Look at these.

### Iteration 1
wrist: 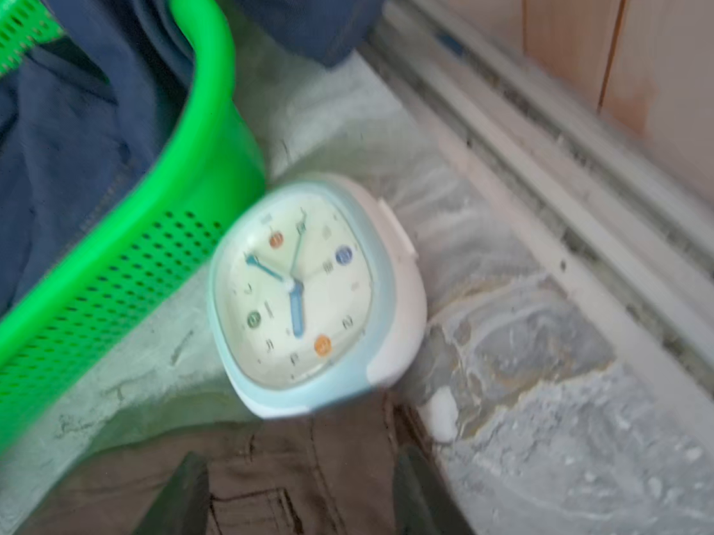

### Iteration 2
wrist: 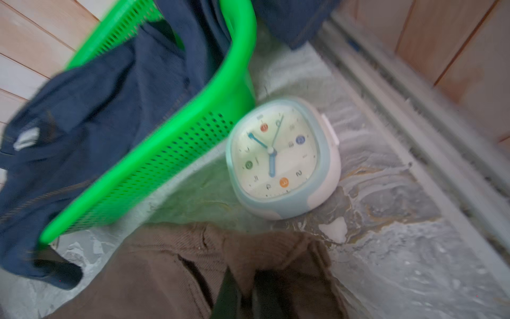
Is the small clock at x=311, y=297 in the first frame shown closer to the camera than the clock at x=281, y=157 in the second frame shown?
No.

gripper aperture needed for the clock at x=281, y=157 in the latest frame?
9.8 cm.

